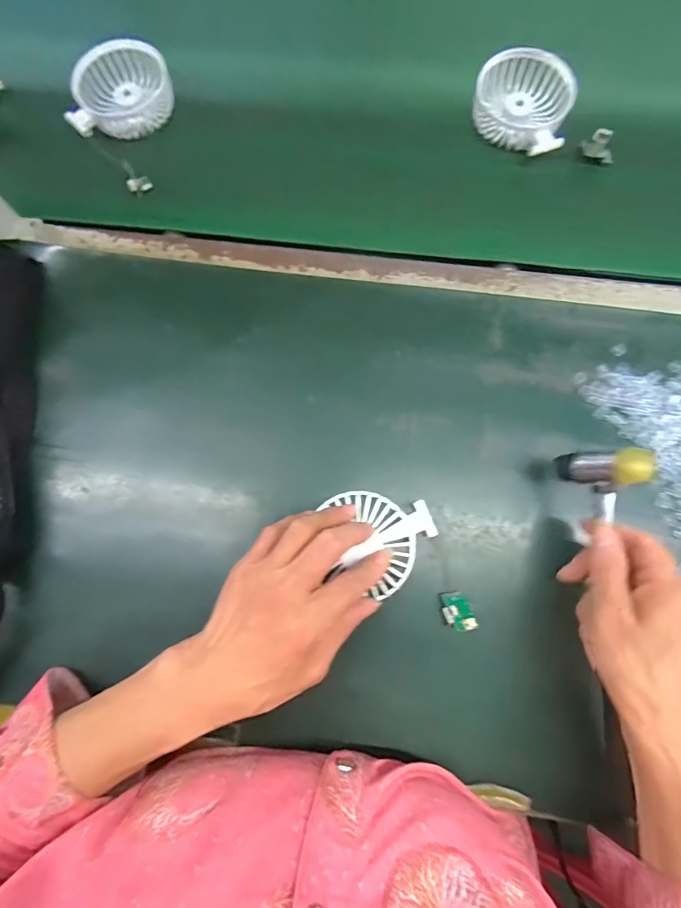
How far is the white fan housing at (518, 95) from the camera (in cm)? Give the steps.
Edge pixels: (529, 47), (529, 157)
True size ≈ 10.5 cm
Size in pixels = 157 − 47 = 110 px
Focal length ≈ 430 px
Depth = focal length × true size ÷ size in pixels = 430 × 10.5 ÷ 110 = 41.0 cm
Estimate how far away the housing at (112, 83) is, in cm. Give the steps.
Edge pixels: (70, 88), (173, 88)
True size ≈ 10.4 cm
Size in pixels = 173 − 70 = 103 px
Depth = focal length × true size ÷ size in pixels = 430 × 10.4 ÷ 103 = 43.4 cm
